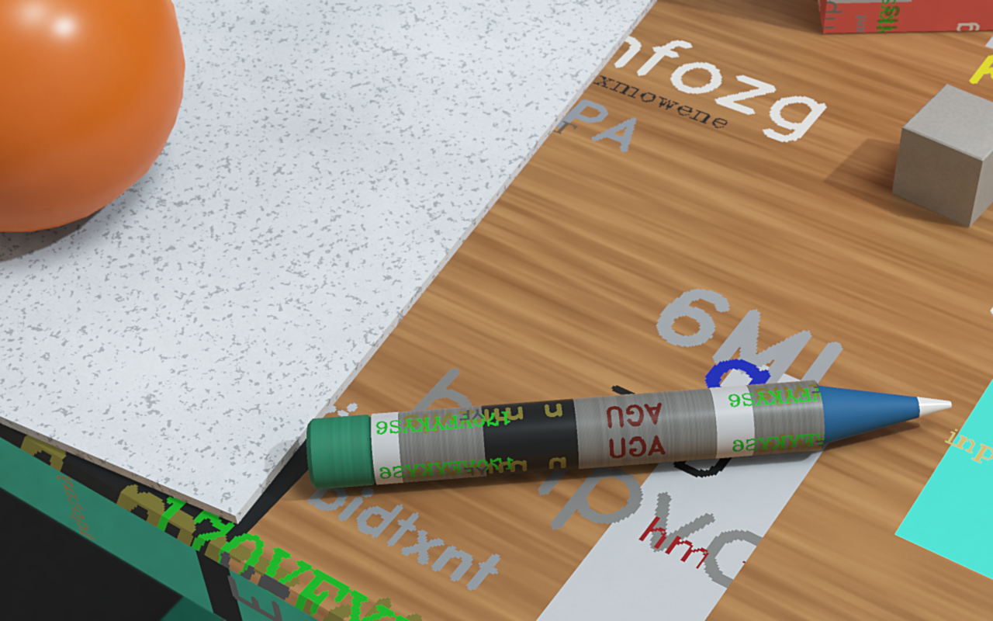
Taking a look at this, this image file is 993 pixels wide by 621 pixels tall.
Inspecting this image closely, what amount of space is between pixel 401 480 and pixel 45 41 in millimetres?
126

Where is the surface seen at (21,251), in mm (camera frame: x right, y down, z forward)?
(-119, -15, 413)

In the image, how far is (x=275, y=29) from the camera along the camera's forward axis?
0.48 meters

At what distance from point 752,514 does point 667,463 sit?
0.02m

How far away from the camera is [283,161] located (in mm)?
433

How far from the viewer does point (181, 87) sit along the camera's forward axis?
0.41m

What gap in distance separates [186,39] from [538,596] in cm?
21.9

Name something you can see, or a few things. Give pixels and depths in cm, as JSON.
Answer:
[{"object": "cube", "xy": [948, 156], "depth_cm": 39.8}]

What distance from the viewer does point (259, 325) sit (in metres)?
0.39

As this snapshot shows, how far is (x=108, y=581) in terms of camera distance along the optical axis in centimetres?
137.1

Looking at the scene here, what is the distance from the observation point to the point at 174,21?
1.317ft

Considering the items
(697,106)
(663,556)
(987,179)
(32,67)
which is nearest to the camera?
(663,556)

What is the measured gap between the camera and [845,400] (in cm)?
35.1

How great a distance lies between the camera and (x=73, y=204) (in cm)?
39.2

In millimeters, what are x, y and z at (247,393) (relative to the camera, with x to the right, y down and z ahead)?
(-57, 19, 374)

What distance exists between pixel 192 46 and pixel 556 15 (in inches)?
4.12

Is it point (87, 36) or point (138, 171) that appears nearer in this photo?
point (87, 36)
